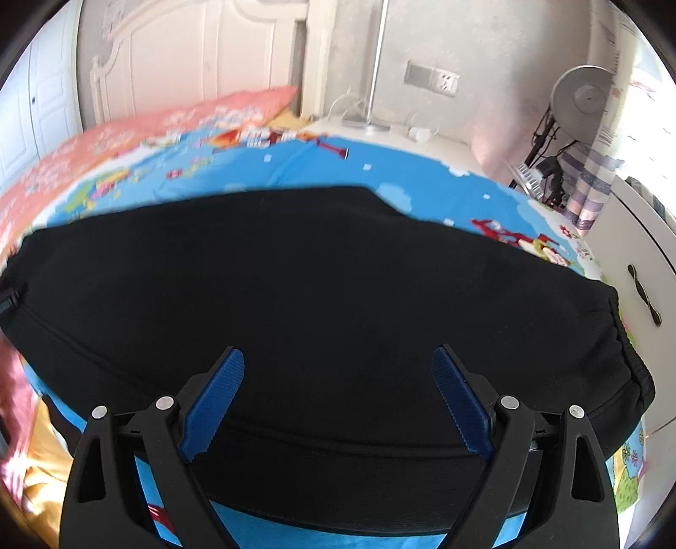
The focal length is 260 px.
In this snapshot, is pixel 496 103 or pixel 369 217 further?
pixel 496 103

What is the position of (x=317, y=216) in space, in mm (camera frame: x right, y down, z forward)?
(-20, -59, 233)

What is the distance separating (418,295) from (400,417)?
0.09 m

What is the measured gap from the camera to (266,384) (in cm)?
14.2

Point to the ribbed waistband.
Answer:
(640,374)

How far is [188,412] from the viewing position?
0.07m

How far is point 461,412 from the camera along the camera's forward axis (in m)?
0.08

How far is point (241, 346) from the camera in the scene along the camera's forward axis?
6.17 inches

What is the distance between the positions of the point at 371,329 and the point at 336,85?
897 millimetres

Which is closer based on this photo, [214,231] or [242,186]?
[214,231]

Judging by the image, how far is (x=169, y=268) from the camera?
19.3 cm

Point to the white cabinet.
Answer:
(633, 253)

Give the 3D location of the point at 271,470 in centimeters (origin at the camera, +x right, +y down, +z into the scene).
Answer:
(-3.6, 10.0, 10.8)

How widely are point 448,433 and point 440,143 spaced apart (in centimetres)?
79.5

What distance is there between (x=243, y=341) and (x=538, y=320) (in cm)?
24.5

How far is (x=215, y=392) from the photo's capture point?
85 millimetres

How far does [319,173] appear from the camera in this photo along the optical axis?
34.7cm

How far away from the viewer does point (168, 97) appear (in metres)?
0.77

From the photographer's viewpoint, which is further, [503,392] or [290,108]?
[290,108]
